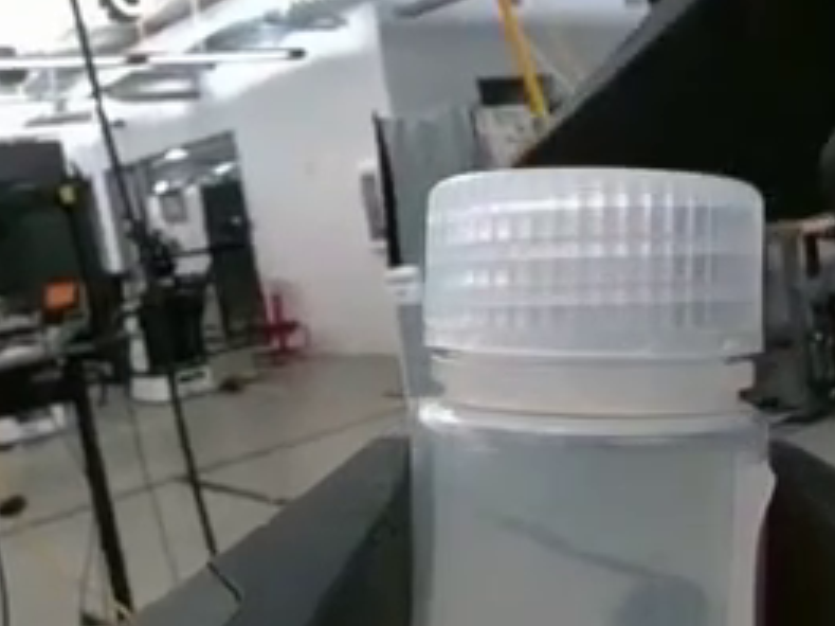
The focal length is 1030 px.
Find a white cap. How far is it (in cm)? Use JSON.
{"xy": [588, 262], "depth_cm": 9.0}
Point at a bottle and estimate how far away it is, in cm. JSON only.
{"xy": [588, 497], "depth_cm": 9.1}
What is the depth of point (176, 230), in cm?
564.3
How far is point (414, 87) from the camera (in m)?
5.76
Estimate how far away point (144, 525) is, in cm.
365.9
